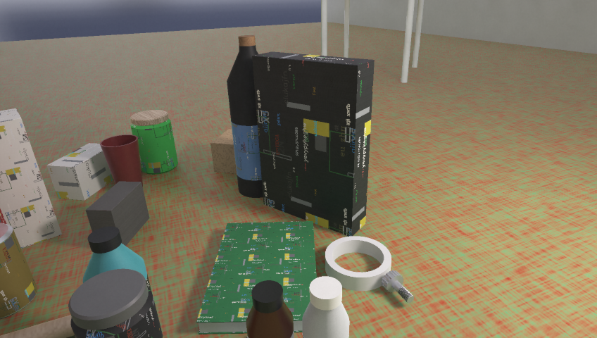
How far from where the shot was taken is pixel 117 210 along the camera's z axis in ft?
2.007

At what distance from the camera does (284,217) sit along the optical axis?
708 millimetres

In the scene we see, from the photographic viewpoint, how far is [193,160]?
3.154ft

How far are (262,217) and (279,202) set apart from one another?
0.144 ft

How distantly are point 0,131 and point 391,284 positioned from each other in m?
0.619

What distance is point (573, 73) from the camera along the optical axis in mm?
1769

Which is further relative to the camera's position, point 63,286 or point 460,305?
point 63,286

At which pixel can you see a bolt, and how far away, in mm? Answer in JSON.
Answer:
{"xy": [395, 285], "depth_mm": 510}

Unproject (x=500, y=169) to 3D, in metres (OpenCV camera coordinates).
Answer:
(0.463, 0.001, 0.866)

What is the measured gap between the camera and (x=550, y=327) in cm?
46.3

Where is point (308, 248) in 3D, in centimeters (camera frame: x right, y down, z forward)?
(1.6, 12.3, 58.5)

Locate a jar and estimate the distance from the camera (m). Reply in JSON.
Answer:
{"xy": [115, 307], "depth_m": 0.316}

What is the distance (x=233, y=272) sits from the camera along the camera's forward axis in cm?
53.9

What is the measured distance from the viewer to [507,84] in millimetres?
1616

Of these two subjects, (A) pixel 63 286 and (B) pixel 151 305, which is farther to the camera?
(A) pixel 63 286

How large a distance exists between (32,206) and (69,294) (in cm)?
19.0

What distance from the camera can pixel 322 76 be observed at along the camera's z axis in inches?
22.16

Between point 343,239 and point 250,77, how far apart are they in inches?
12.89

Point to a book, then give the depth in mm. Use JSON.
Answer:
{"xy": [253, 265], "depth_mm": 554}

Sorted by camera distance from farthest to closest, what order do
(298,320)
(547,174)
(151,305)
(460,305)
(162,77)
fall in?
(162,77) → (547,174) → (460,305) → (298,320) → (151,305)
